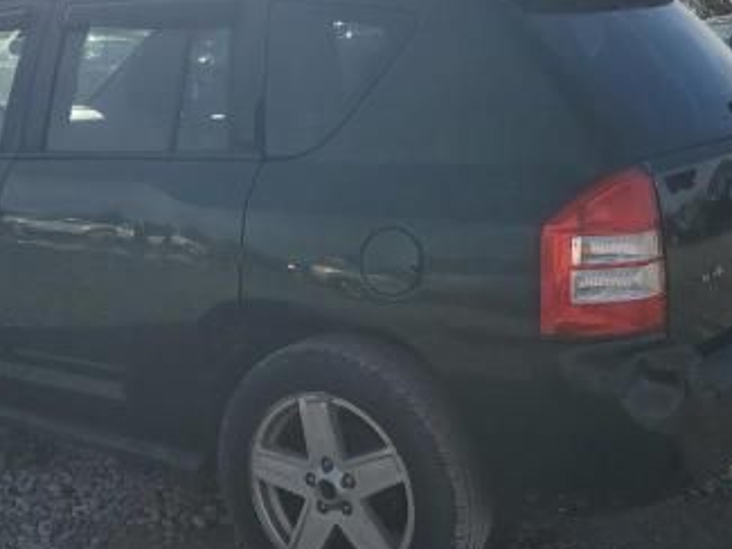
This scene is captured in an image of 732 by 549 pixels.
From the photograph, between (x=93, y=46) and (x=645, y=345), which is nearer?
(x=645, y=345)

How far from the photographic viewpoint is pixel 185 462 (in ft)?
11.5

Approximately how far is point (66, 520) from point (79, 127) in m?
1.30

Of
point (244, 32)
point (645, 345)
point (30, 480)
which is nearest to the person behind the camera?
point (645, 345)

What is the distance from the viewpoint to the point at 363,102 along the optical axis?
3.20 m

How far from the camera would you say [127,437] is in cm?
365

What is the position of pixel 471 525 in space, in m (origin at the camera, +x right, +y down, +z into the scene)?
(0.27, 0.64, 3.04)

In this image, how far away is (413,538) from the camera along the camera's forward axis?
3072 millimetres

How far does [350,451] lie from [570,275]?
31.3 inches

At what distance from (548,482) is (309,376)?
67 centimetres

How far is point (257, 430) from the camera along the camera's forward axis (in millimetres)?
3277

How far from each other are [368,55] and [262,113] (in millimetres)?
352

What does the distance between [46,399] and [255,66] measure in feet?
4.34

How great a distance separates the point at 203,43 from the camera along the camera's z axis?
3.52 metres

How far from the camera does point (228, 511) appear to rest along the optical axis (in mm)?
3629

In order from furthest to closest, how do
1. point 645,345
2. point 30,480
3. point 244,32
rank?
point 30,480 → point 244,32 → point 645,345

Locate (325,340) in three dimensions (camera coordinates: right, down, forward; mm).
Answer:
(-110, 177, 3156)

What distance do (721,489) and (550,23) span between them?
182 cm

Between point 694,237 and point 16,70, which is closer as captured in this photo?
point 694,237

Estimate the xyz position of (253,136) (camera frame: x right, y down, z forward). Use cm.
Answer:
(-32, -40, 334)

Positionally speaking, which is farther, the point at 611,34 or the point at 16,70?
the point at 16,70

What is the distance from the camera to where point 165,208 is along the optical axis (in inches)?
134

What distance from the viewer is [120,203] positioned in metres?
3.49
